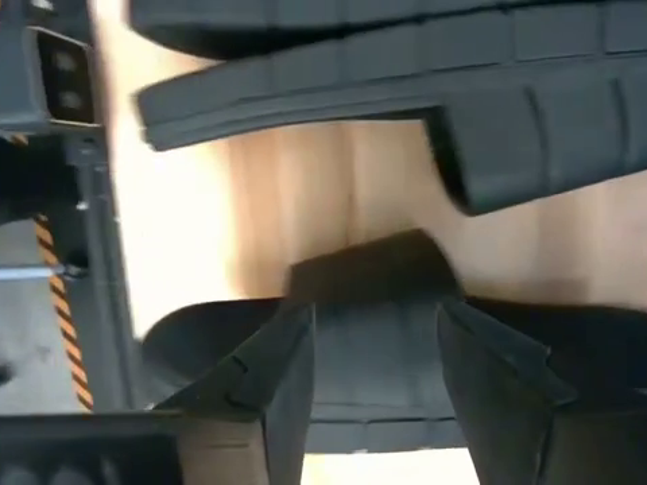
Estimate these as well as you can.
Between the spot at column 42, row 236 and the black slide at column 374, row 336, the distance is 124 centimeters.
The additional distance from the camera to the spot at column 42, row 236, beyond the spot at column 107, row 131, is 90 centimeters.
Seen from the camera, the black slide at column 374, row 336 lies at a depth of 16 centimeters.
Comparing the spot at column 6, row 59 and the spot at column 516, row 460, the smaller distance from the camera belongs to the spot at column 516, row 460.
